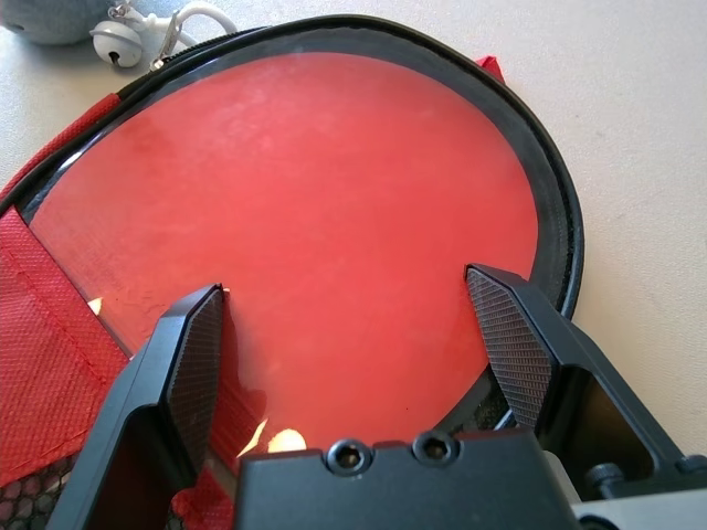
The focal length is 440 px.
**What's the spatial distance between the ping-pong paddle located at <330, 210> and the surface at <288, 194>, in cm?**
1.4 centimetres

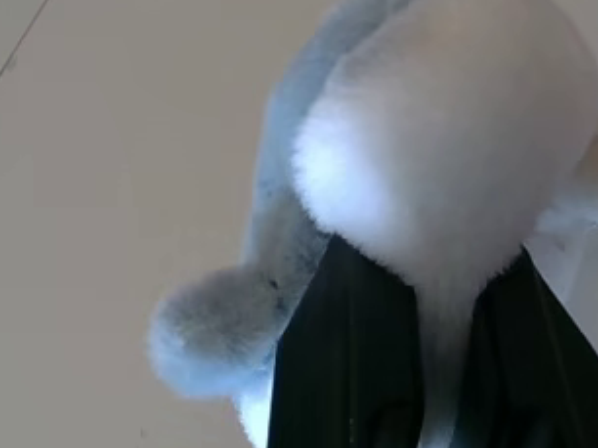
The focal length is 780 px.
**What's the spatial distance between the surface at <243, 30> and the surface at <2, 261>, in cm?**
10.4 centimetres

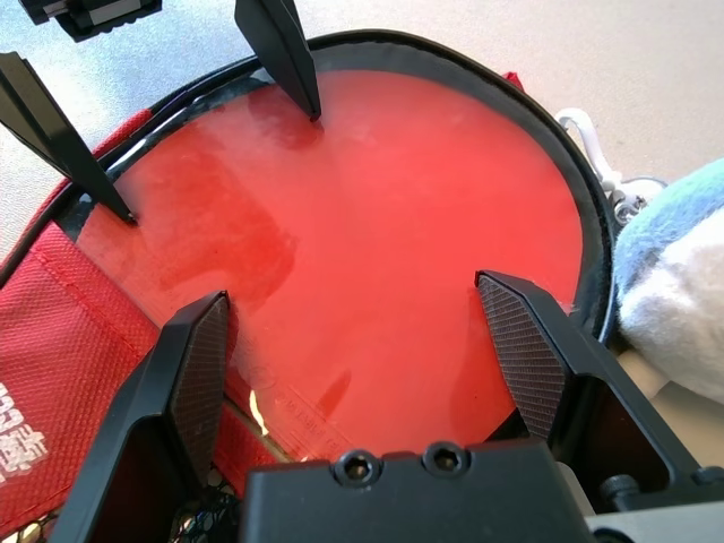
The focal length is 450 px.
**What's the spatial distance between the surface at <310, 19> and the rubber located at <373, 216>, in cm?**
13.7 centimetres

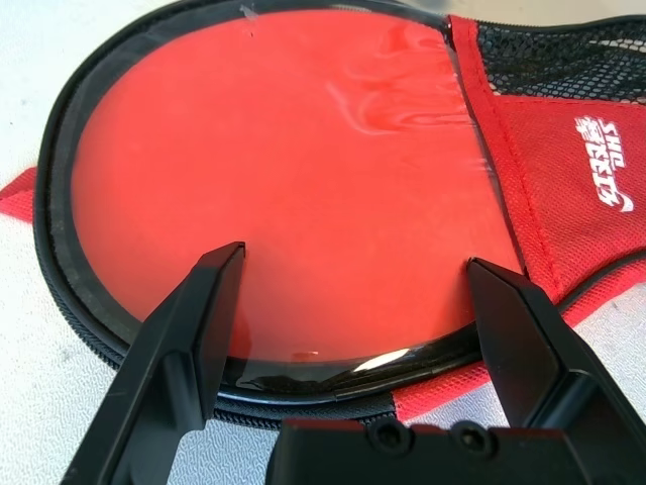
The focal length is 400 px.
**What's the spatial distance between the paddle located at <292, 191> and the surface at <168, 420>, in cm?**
7.8 centimetres

